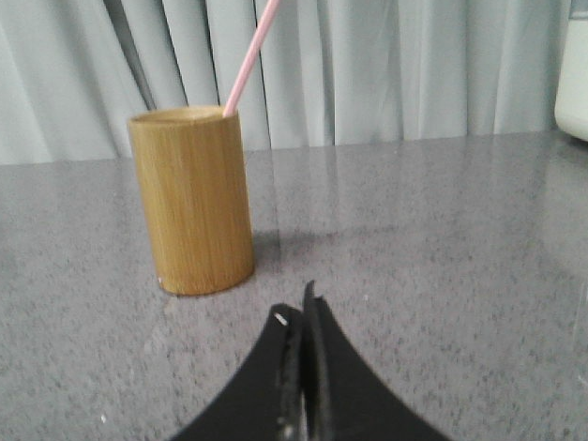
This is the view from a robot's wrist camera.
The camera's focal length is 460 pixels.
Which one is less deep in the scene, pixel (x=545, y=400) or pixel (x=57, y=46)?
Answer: pixel (x=545, y=400)
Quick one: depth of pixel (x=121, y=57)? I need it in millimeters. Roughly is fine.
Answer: 713
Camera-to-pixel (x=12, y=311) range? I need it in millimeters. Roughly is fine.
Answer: 358
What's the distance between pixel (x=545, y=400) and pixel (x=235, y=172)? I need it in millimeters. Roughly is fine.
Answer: 234
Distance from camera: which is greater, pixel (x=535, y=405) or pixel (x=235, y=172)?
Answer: pixel (x=235, y=172)
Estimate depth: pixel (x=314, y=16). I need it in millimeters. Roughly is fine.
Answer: 710
